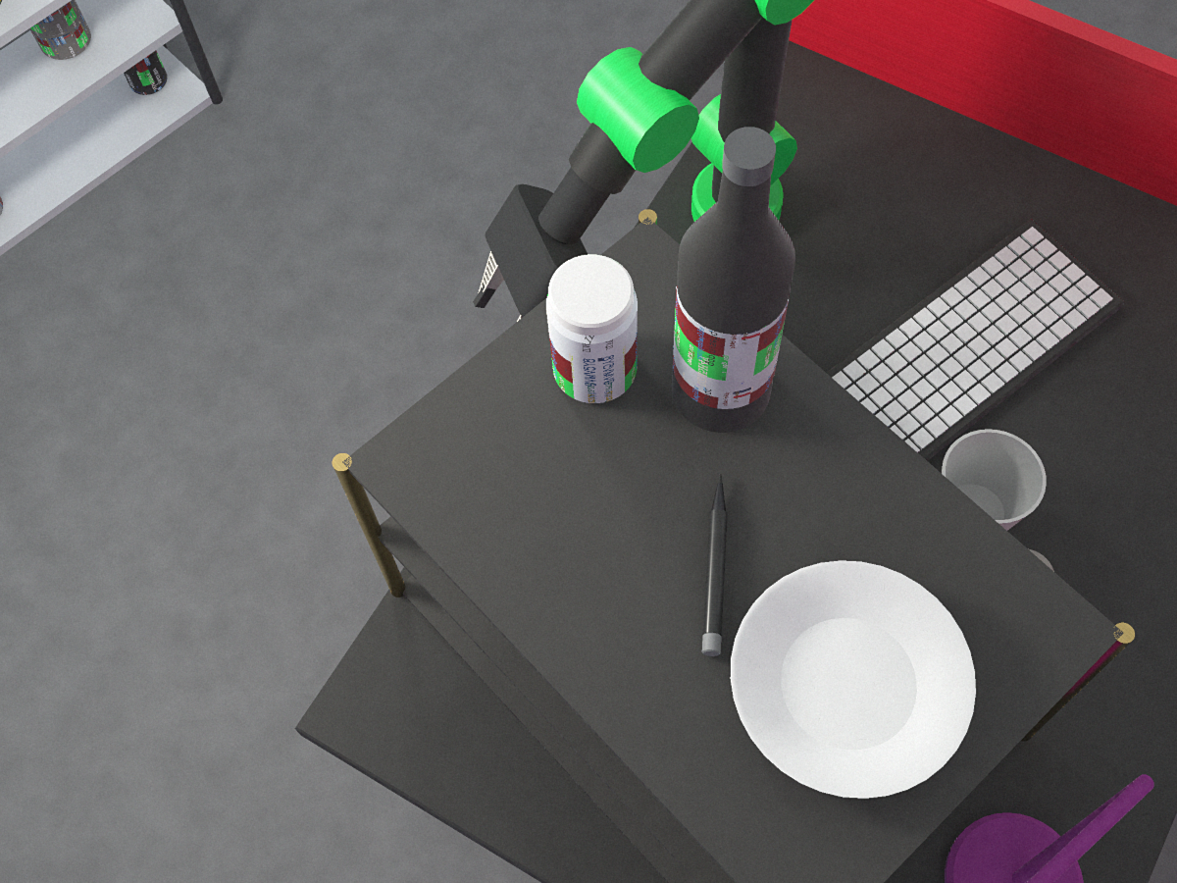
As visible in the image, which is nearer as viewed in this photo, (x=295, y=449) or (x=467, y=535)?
(x=467, y=535)

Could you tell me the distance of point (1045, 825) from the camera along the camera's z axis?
4.006 feet

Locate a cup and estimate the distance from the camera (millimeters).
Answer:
(997, 474), 1344 millimeters

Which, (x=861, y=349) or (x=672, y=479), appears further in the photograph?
(x=861, y=349)

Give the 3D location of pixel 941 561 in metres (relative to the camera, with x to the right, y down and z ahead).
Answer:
(0.255, 0.087, 1.035)

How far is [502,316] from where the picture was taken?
7.300 ft

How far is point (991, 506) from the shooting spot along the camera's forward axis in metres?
1.359

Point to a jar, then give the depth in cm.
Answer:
(592,328), 99.3 cm

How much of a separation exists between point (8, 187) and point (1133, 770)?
191.8 cm

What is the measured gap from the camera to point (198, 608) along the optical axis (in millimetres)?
2034

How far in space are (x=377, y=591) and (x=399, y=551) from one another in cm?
85.7

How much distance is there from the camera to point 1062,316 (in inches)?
56.42

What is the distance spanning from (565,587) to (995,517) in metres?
0.513

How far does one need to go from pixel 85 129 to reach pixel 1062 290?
1654 mm

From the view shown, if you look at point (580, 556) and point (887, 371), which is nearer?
point (580, 556)

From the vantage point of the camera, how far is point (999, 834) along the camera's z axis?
1.216 meters

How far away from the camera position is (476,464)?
107.9 cm

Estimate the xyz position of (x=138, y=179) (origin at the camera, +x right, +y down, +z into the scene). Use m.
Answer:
(-0.739, -0.431, 2.356)

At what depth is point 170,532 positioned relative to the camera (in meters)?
2.086
